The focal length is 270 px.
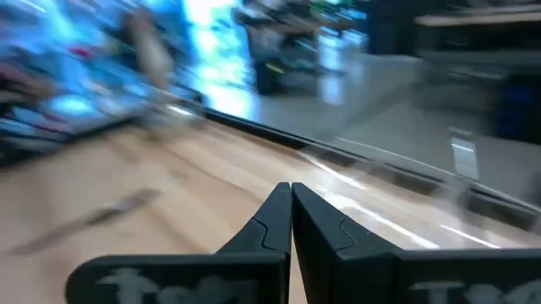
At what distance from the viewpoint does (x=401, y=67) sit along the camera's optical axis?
13.086 feet

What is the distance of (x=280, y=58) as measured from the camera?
11.695 ft

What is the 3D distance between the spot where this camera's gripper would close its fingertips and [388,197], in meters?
0.257

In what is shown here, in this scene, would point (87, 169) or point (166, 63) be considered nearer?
point (87, 169)

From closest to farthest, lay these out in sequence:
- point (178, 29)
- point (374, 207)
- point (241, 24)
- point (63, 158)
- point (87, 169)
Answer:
1. point (374, 207)
2. point (87, 169)
3. point (63, 158)
4. point (241, 24)
5. point (178, 29)

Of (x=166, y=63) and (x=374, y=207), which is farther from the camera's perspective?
(x=166, y=63)

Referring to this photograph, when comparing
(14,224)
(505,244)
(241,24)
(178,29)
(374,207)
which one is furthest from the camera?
(178,29)

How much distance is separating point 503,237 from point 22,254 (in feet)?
1.654

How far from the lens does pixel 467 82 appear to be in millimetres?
2649

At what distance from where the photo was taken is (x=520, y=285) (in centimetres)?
3.6

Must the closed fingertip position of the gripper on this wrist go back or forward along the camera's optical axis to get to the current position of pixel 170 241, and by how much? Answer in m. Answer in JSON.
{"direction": "forward", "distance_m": 0.193}

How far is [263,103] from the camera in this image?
3.443 metres

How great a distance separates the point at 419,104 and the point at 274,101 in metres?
1.615

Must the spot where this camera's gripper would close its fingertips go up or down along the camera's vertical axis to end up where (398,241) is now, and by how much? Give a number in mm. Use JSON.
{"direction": "down", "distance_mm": 71}

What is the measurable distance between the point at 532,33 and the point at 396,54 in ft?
6.187

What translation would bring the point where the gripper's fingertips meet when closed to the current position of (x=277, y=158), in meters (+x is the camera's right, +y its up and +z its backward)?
(0.004, 0.004, -0.335)

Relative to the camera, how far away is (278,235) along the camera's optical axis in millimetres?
65

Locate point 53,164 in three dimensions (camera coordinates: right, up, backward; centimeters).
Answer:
(-41.3, -2.9, -52.2)

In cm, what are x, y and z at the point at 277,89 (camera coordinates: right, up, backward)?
(11.9, 80.2, -365.4)

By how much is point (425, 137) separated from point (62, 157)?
2337 millimetres

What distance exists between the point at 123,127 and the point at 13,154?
205 mm

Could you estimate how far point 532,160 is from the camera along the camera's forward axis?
1.746m

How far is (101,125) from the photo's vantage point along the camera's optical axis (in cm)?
63.4

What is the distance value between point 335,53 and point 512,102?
210.4 cm

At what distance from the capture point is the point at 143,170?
0.459m

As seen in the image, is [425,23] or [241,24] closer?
[425,23]

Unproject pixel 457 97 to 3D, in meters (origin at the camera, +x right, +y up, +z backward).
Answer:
(1.980, 0.544, -2.847)
